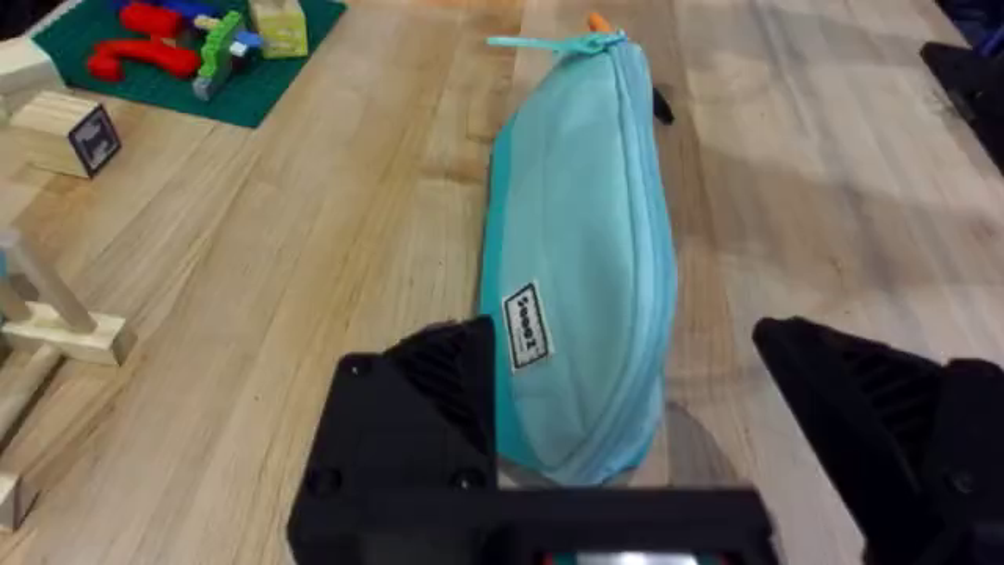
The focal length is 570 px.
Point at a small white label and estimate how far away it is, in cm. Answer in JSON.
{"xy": [524, 308], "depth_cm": 23.2}
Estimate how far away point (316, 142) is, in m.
0.345
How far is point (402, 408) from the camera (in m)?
0.121
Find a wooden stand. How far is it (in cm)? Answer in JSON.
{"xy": [57, 330], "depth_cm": 22.9}
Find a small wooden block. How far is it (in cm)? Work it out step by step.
Location: (65, 131)
Edge pixels: (56, 172), (73, 98)
Apparent size = √((73 - 56)² + (172 - 98)²) = 76 px
Physical size ≈ 3.9 cm
Distance from the camera = focal length × physical size / apparent size = 570 × 3.9 / 76 = 29.2 cm
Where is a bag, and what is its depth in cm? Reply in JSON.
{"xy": [576, 266], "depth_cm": 21.6}
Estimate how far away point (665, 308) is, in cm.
18.6
